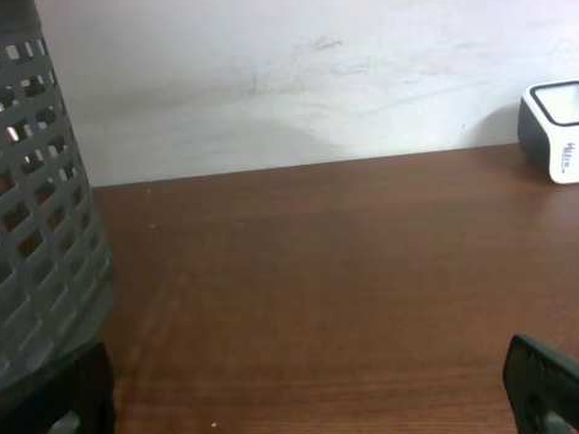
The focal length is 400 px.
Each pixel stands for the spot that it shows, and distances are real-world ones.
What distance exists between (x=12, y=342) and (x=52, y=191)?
0.111 metres

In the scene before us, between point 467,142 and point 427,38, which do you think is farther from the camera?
point 467,142

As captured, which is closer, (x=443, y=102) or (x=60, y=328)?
(x=60, y=328)

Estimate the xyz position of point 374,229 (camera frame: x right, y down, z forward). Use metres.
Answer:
(0.094, 0.014, 0.438)

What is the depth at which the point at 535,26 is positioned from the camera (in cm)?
49.1

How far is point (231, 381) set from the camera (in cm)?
30.1

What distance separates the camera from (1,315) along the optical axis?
0.842ft

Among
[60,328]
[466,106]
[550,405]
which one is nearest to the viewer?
[550,405]

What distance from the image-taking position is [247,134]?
2.032 feet

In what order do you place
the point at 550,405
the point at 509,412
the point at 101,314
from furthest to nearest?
the point at 101,314, the point at 509,412, the point at 550,405

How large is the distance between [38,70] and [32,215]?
0.107 metres

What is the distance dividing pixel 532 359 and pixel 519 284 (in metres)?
0.286

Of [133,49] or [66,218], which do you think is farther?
[133,49]

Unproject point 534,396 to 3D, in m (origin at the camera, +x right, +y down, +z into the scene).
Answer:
(0.051, 0.038, 0.080)

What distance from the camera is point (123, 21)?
0.557 metres

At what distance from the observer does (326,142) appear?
610 millimetres

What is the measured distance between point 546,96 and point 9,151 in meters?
0.549

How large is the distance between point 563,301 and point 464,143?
33.3 centimetres

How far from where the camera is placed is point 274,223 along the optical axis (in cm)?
49.1

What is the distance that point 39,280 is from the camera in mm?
292

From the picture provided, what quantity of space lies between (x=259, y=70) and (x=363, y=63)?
5.70 inches

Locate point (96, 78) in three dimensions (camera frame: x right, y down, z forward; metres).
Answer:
(-0.285, -0.206, 0.605)

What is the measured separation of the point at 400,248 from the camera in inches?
15.71
